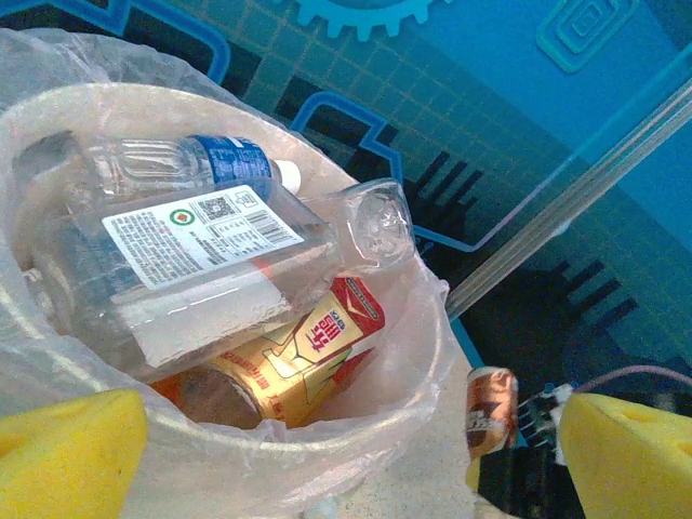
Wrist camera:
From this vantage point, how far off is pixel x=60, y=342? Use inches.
Approximately 5.2 in.
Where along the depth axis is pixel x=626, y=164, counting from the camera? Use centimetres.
I'd say 72.8 cm.
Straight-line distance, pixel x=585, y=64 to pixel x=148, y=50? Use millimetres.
I get 591 mm.
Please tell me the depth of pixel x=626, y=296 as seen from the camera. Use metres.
0.702 m, roughly.
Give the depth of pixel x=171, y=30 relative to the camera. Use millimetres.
About 418 mm from the camera.
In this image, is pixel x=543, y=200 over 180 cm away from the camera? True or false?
false
